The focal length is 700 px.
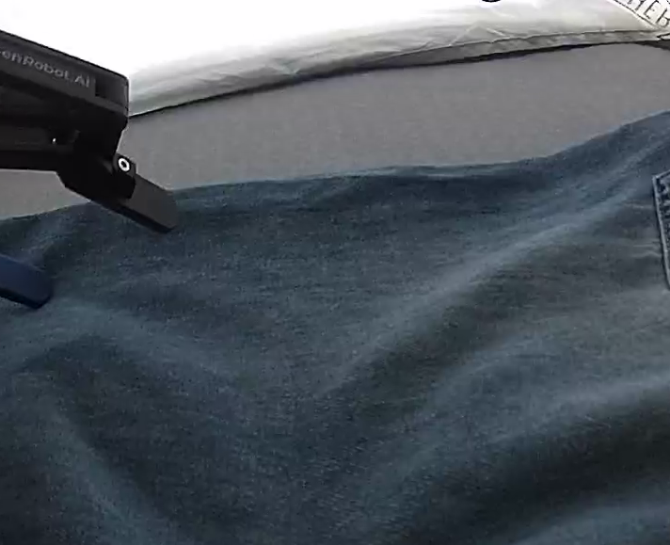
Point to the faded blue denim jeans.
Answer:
[377, 361]

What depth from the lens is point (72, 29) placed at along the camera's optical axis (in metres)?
0.46

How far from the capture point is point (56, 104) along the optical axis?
20.4 centimetres

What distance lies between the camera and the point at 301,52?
0.51m

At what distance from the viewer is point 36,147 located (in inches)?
8.42

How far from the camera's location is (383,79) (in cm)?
50.4

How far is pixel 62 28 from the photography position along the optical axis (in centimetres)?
45.7

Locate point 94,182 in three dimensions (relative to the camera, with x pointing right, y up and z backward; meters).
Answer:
(-0.082, 0.034, -0.233)

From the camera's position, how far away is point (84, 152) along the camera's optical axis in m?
0.22

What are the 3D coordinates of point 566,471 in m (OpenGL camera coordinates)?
(0.055, -0.045, -0.155)

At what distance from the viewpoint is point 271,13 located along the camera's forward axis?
1.598 feet
